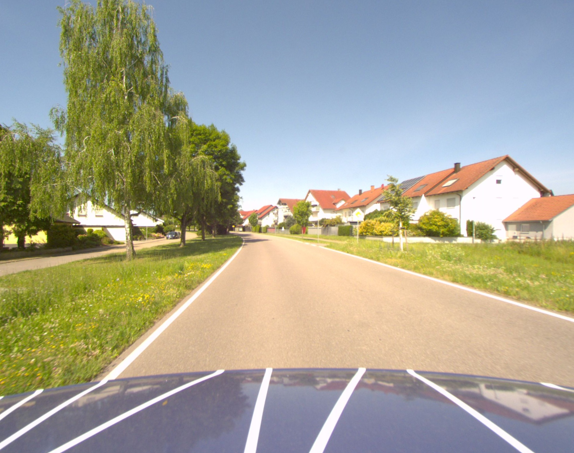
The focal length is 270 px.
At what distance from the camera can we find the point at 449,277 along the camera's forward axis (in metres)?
8.91

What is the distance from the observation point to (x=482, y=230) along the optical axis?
30992 millimetres

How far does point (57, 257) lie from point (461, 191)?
4394cm

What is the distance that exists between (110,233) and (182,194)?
34.7m

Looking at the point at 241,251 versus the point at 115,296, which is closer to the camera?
the point at 115,296

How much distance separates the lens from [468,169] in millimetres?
39788

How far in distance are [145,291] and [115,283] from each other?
1648mm

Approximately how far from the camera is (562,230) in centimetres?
3141

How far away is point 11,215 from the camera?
20.3 metres

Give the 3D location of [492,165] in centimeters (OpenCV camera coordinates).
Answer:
(2503, -750, 3576)

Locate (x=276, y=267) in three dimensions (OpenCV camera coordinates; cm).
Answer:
(-52, 175, 1172)

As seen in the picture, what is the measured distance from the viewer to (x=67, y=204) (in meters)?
14.2

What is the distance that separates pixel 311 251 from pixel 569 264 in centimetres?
1747

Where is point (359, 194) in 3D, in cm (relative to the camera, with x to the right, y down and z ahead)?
(1801, -796, 7178)

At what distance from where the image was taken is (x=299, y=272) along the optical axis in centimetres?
1016

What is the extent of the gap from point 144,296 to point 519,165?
44198mm

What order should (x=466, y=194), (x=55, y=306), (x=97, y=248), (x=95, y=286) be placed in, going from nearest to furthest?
(x=55, y=306) → (x=95, y=286) → (x=97, y=248) → (x=466, y=194)

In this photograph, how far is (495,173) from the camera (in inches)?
1413

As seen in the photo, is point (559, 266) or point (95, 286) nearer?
point (95, 286)

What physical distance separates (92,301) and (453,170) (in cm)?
4644

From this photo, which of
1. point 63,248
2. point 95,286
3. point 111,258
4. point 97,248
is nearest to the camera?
point 95,286

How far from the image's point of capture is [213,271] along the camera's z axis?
10380 millimetres
